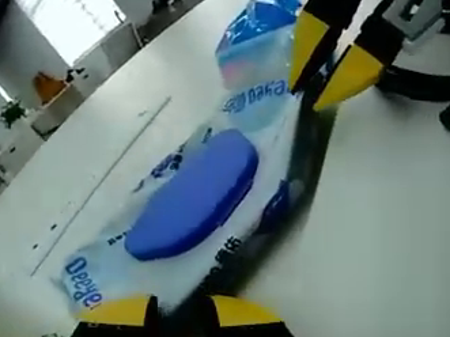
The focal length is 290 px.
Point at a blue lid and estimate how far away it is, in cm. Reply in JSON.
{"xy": [191, 205], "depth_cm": 16.4}
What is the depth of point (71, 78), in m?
3.20
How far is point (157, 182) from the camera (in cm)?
22.3
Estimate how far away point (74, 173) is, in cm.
40.7
